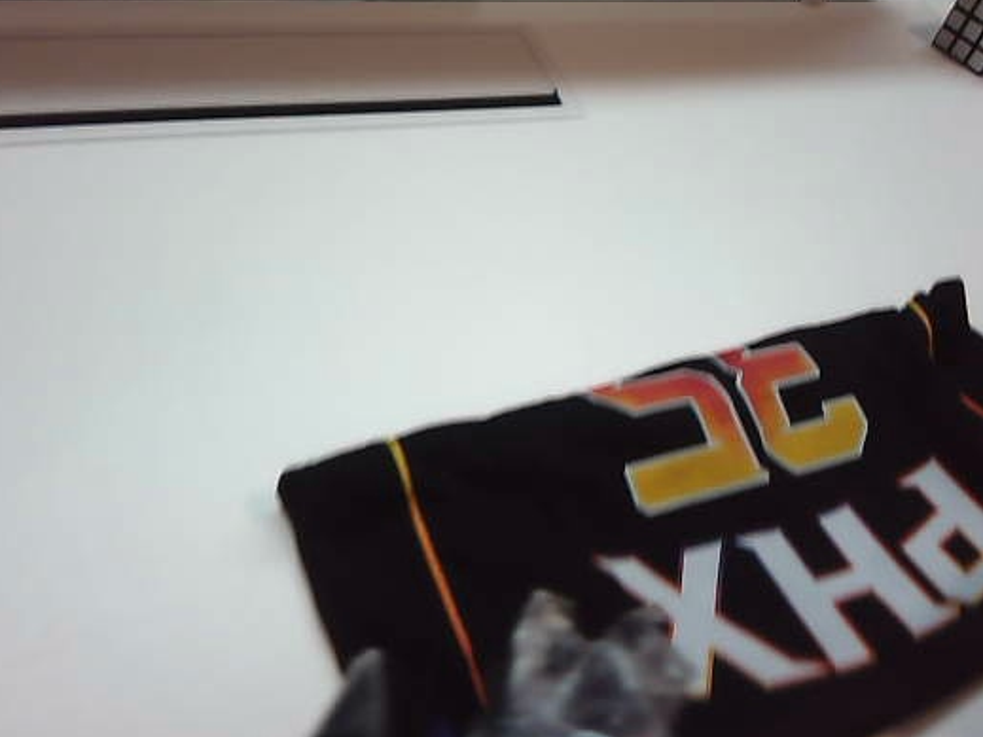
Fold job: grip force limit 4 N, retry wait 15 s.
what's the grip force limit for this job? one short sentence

The grip force limit is 4 N.

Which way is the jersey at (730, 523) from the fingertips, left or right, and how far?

108 millimetres to the right

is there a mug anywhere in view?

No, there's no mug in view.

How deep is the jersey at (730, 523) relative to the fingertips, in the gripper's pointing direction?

255 millimetres

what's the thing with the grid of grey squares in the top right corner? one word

Cube

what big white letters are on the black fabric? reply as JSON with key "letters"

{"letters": "PHX"}

